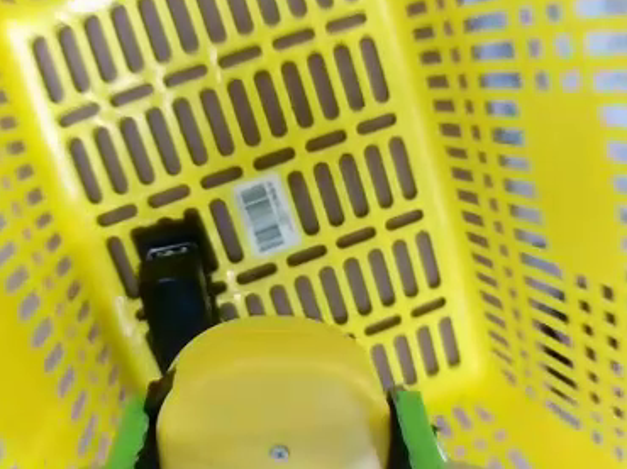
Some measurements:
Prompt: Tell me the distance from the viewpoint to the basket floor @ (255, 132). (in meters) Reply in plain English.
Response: The z-distance from the camera to the basket floor @ (255, 132) is 0.277 meters.

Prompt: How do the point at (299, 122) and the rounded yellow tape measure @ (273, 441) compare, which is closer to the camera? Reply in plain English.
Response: The nearer to the camera, of the point at (299, 122) and the rounded yellow tape measure @ (273, 441), is the rounded yellow tape measure @ (273, 441).

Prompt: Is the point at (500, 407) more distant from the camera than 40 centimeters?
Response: no

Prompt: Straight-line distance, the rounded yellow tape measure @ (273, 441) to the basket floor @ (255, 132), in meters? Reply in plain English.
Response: The 3D distance between the rounded yellow tape measure @ (273, 441) and the basket floor @ (255, 132) comes to 0.173 meters.

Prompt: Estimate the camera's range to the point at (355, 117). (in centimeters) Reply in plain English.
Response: The z-distance from the camera to the point at (355, 117) is 28.2 centimeters.

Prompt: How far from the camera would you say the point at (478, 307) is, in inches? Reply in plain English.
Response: In this image, the depth of the point at (478, 307) is roughly 12.0 inches.

